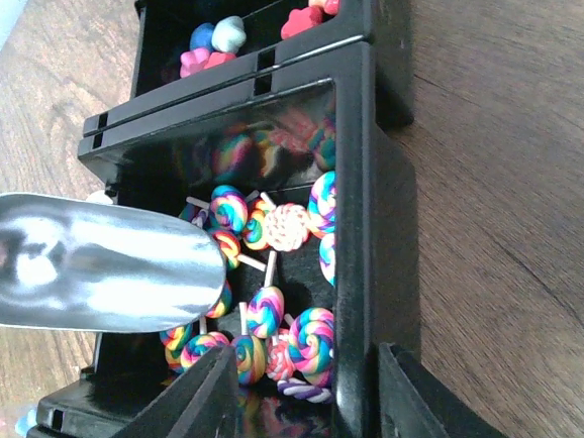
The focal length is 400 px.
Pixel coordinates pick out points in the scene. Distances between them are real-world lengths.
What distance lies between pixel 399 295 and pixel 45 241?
0.153 m

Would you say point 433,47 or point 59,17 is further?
point 59,17

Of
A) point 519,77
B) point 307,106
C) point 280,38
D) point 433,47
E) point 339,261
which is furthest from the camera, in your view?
point 280,38

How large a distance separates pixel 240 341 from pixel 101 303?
0.066 m

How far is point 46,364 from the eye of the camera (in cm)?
30.1

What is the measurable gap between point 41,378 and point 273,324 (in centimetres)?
23.4

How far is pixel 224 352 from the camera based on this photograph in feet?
0.283

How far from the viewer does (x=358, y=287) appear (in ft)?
0.308

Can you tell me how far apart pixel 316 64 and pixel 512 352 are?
0.120 metres

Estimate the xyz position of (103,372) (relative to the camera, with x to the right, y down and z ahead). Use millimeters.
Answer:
(-93, 76, 193)

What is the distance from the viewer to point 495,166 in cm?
15.6

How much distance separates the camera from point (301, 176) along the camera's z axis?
184 mm

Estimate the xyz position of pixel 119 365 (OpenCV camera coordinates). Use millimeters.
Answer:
(-87, 75, 199)

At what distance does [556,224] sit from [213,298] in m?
0.150

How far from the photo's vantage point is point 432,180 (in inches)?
6.62

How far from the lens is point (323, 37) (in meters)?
0.115

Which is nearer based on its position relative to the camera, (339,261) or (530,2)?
(339,261)

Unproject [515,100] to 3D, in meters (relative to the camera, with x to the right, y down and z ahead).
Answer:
(0.090, -0.048, 0.157)

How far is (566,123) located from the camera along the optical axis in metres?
0.145

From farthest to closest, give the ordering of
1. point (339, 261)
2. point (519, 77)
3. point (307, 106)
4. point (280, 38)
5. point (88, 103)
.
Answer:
1. point (88, 103)
2. point (280, 38)
3. point (519, 77)
4. point (307, 106)
5. point (339, 261)

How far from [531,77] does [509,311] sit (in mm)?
93

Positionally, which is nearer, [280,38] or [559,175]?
[559,175]

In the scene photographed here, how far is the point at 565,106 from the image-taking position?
0.146 meters
